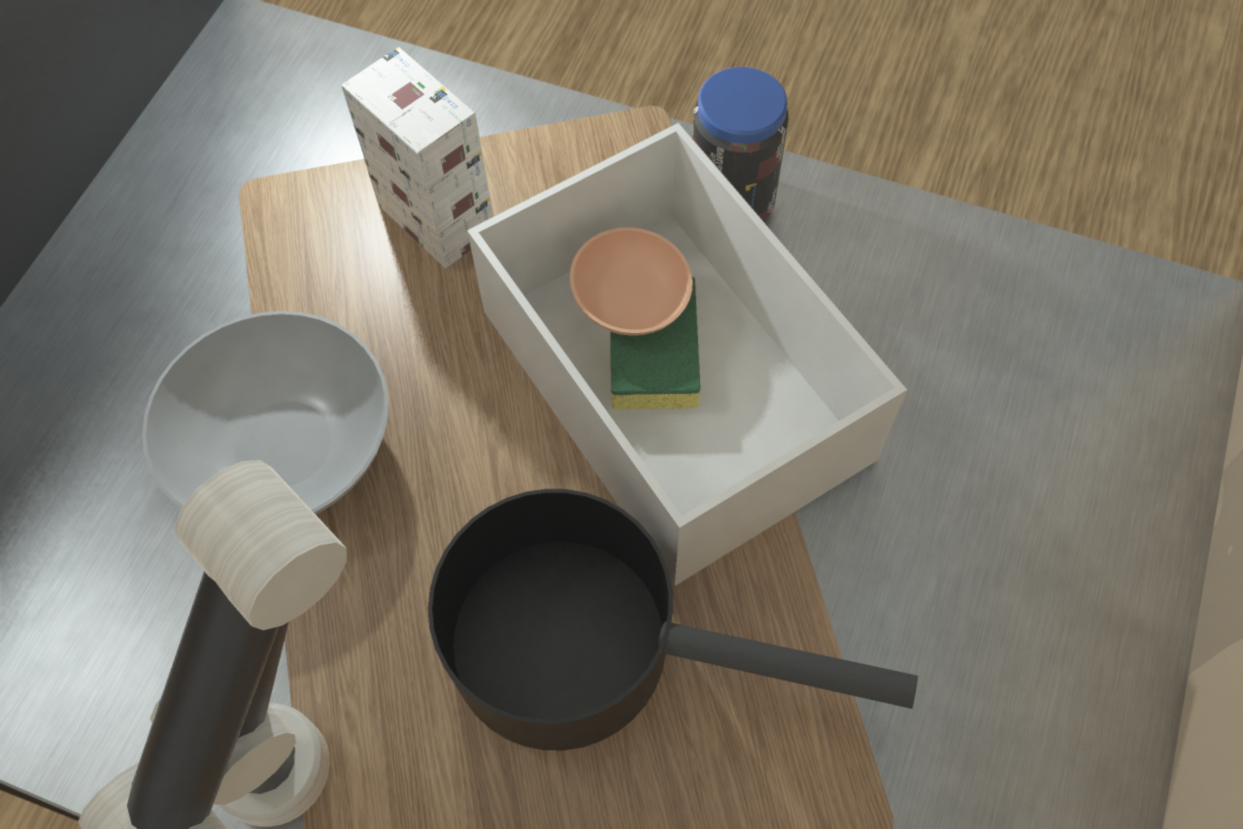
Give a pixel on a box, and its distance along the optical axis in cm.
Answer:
[420,153], 94.4 cm

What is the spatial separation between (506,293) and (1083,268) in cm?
51.9

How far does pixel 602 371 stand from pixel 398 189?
234 mm

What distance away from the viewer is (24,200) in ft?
3.465

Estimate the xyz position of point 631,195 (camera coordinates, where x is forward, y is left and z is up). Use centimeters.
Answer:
(103.6, -0.9, 18.7)

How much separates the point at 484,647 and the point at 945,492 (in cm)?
38.8

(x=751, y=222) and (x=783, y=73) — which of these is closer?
(x=751, y=222)

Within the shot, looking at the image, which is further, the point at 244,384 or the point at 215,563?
the point at 244,384

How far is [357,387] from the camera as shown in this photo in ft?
3.283

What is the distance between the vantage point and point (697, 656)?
821 millimetres

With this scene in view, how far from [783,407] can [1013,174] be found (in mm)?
1181

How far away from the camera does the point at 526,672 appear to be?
2.977 feet

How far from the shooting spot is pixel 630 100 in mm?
2082

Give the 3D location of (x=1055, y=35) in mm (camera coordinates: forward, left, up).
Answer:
(2140, -767, 671)

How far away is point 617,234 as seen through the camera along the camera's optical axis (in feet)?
3.338

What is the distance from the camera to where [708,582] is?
94.3 cm

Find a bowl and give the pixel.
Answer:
(630, 281)

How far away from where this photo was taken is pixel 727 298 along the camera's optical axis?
1.060m

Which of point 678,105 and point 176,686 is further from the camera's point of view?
point 678,105
